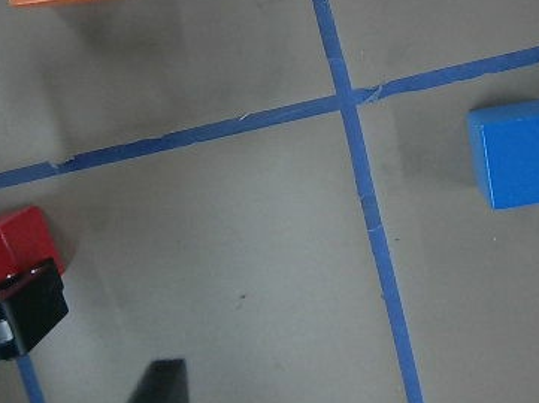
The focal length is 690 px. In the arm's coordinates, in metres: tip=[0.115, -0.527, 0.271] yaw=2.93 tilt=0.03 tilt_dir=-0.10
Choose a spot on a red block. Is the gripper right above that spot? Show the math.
Red block: at (9, 244)
Going straight down, the gripper lands at: (378, 171)
Error right in the image ≈ -0.214 m
Error up in the image ≈ -0.032 m
Image right, in the arm's axes = (cos(yaw), sin(yaw)) = (cos(2.93), sin(2.93)) = (-0.978, 0.210)
Image up, in the arm's axes = (-sin(yaw), cos(yaw)) = (-0.210, -0.978)
Move = error right · image right + error up · image up = -0.214 · (-0.978, 0.210) + (-0.032) · (-0.210, -0.978) = (0.216, -0.014) m
Target = tip + move = (0.115, -0.527) + (0.216, -0.014) = (0.331, -0.541) m
Distance to move = √(0.216² + (-0.014)²) = 0.216 m
Lined up (within 0.02 m)? 0.216 ≥ 0.02, so no
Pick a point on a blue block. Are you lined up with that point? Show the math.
Blue block: at (521, 142)
Going straight down, the gripper lands at: (378, 171)
Error right in the image ≈ 0.078 m
Error up in the image ≈ 0.024 m
Image right, in the arm's axes = (cos(yaw), sin(yaw)) = (cos(2.93), sin(2.93)) = (-0.978, 0.210)
Image up, in the arm's axes = (-sin(yaw), cos(yaw)) = (-0.210, -0.978)
Move = error right · image right + error up · image up = 0.078 · (-0.978, 0.210) + 0.024 · (-0.210, -0.978) = (-0.081, -0.007) m
Target = tip + move = (0.115, -0.527) + (-0.081, -0.007) = (0.034, -0.534) m
Distance to move = √((-0.081)² + (-0.007)²) = 0.081 m
Lined up (within 0.02 m)? 0.081 ≥ 0.02, so no
